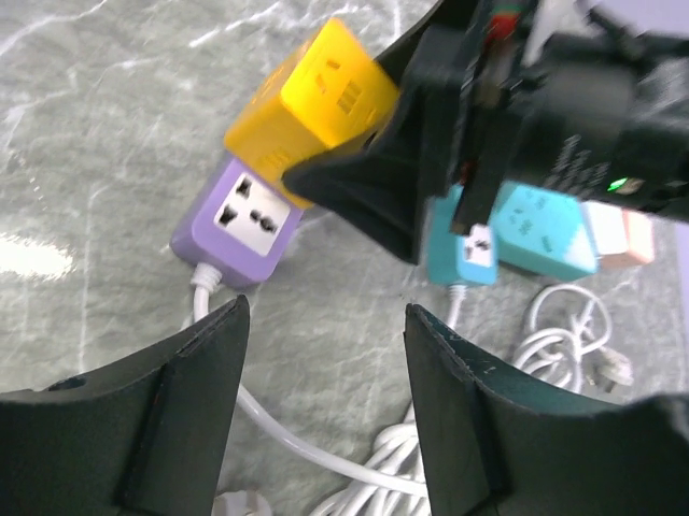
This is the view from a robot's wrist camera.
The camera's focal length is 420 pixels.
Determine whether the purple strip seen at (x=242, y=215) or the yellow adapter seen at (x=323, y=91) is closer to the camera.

yellow adapter

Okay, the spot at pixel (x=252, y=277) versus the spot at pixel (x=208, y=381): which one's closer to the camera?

spot at pixel (x=208, y=381)

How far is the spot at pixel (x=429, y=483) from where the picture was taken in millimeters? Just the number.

108

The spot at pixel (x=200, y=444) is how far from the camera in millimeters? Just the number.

102

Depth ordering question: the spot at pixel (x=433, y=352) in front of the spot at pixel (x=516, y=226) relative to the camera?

yes

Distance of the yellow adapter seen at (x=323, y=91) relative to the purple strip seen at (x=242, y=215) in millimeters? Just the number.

76

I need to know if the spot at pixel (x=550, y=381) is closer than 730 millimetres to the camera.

yes

